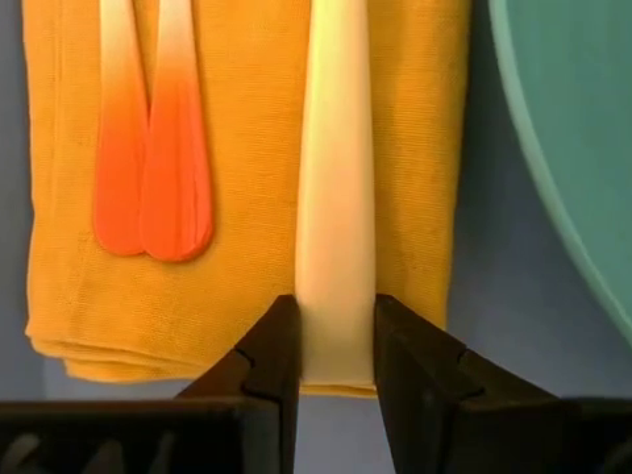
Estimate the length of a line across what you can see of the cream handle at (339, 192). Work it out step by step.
Actual size: about 1.7 cm
Edges: (299, 192), (373, 192)
Size in the image = 373 - 299 = 74 px
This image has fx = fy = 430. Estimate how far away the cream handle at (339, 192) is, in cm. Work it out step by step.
Depth = focal length * actual size / size in the image = 430 * 1.7 / 74 = 9.9 cm
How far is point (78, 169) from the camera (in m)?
0.12
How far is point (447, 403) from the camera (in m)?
0.06
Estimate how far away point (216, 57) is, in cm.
11.1
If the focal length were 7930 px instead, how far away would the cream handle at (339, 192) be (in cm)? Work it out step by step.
Depth = focal length * actual size / size in the image = 7930 * 1.7 / 74 = 182.2 cm
